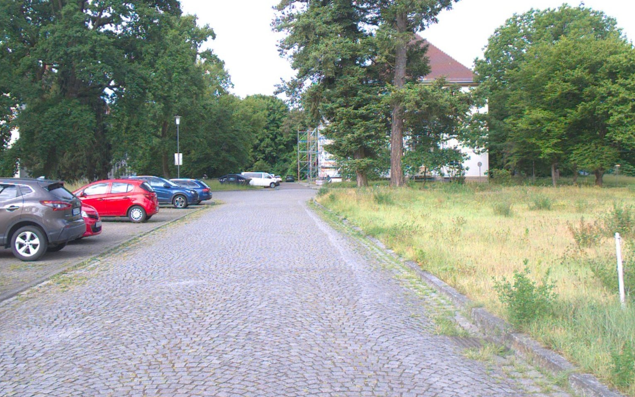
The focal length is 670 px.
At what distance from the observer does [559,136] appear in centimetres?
5109

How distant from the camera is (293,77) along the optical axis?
47.3 meters

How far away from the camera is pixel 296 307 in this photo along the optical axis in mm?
7995

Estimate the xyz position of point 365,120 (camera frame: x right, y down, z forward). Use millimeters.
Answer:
(3310, -5145, 46225)

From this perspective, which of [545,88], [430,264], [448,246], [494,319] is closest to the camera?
[494,319]

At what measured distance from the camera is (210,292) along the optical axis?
898 centimetres

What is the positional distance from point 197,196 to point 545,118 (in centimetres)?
3003

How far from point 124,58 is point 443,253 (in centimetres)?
5596

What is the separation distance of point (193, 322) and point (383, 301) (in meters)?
2.48

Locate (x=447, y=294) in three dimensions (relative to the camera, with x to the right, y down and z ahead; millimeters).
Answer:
(1736, 1230, 9049)

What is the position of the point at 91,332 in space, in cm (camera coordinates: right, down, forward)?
(-238, 134, 700)

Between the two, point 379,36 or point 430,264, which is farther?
point 379,36

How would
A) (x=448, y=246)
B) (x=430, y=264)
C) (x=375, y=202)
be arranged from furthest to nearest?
(x=375, y=202), (x=448, y=246), (x=430, y=264)

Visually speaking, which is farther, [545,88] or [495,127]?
[495,127]

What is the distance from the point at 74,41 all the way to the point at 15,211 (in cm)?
3950

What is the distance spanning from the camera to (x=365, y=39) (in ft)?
154

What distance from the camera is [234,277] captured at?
10369 mm

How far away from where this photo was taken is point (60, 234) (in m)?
13.2

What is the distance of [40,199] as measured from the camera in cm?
1329

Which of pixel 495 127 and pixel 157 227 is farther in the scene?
pixel 495 127

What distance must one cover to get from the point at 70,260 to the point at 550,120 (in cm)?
4408

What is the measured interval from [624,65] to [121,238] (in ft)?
130

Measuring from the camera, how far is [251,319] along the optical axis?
736 cm
